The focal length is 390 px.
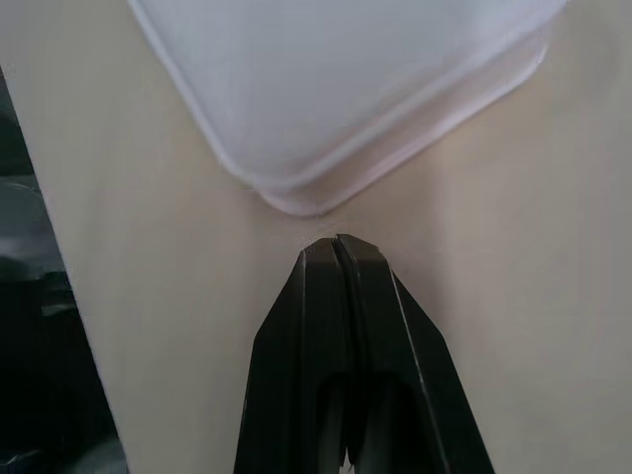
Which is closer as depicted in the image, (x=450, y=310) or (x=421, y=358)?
(x=421, y=358)

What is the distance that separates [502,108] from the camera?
0.326 ft

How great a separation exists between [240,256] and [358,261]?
0.149ft

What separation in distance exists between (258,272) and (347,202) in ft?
0.099

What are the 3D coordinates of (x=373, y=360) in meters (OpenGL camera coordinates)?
(0.009, -0.018, -0.057)

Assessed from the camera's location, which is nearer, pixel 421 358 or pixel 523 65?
pixel 421 358

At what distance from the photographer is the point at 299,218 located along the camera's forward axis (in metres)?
0.104

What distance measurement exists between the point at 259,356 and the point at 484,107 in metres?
0.085

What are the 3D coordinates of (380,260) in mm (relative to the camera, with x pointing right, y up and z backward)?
(13, -4, -75)

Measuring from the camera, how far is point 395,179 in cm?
10.2

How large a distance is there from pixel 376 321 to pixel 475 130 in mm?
65

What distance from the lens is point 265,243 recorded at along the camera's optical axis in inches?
4.17

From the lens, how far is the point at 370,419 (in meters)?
0.061

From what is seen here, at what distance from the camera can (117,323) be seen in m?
0.110

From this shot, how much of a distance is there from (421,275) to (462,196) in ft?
0.075

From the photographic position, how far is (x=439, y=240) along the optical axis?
0.320 ft

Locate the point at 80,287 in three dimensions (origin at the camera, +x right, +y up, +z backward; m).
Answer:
(-0.069, -0.015, -0.116)

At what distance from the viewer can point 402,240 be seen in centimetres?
10.1

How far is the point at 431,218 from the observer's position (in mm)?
99
